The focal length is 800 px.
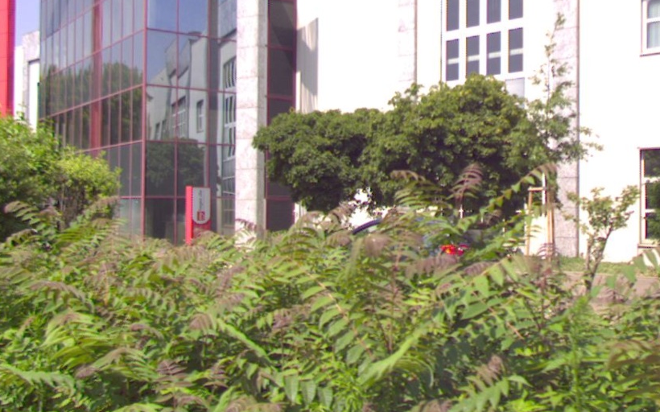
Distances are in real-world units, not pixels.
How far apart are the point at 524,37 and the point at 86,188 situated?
71.2 feet

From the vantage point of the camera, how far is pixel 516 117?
929 inches

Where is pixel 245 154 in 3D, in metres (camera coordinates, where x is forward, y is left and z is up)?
(34.20, 3.44, 2.08)

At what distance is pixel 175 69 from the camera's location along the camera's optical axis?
34670 millimetres

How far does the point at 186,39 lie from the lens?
3503 cm

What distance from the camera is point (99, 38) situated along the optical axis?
129 ft

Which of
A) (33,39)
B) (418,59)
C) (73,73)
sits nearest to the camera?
(418,59)

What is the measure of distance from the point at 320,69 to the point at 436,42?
22.5 feet

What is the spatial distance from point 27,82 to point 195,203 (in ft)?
119

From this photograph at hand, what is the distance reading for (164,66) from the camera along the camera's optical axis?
34475 mm

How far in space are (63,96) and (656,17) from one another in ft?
103

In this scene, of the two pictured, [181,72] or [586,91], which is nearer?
[586,91]

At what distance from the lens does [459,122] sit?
21272 millimetres

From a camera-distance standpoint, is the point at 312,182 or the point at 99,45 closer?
the point at 312,182

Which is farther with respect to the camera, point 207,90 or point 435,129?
point 207,90

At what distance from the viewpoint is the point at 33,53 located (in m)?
59.0

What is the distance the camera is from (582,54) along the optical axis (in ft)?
86.2

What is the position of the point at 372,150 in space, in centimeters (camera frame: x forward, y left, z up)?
(2619, -141, 175)

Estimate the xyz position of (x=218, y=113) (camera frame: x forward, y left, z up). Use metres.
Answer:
(36.28, 4.85, 4.01)

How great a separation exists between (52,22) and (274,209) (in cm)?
1914

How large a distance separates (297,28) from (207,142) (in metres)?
6.92

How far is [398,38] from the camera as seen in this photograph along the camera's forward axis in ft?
107

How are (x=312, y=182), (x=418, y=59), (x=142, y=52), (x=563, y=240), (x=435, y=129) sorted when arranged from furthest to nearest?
(x=142, y=52)
(x=418, y=59)
(x=312, y=182)
(x=435, y=129)
(x=563, y=240)
